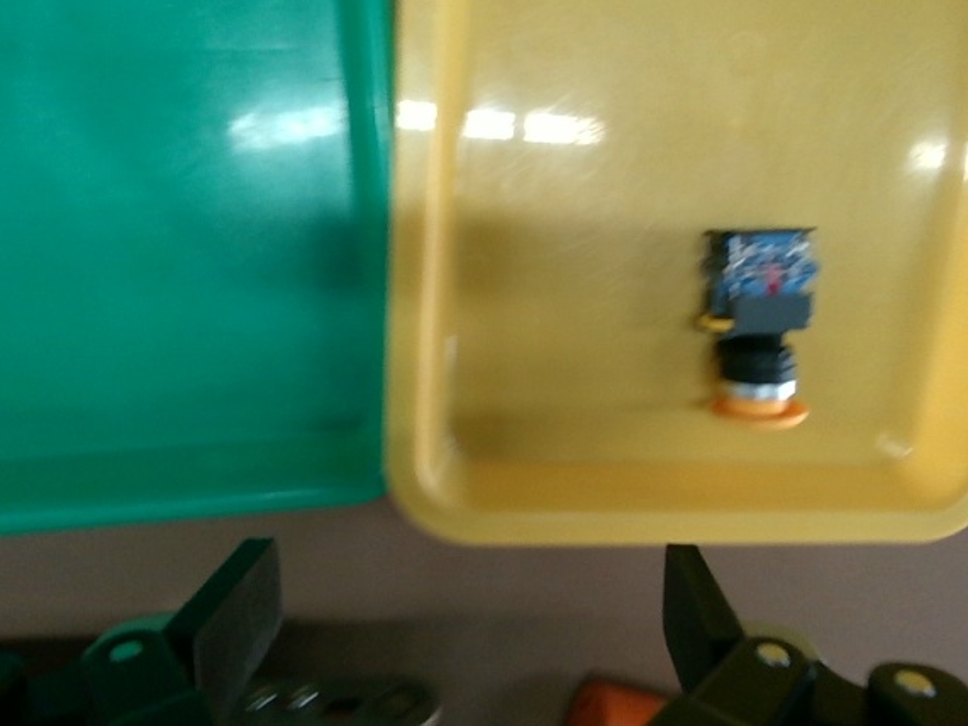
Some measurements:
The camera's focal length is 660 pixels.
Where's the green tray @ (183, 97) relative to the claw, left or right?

Left

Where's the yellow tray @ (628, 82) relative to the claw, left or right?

Right

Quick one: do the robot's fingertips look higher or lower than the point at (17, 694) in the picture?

Higher

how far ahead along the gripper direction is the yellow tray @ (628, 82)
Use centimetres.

10.7 centimetres

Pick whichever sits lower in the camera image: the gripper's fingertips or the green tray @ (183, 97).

The gripper's fingertips

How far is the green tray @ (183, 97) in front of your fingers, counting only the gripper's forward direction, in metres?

0.089 metres

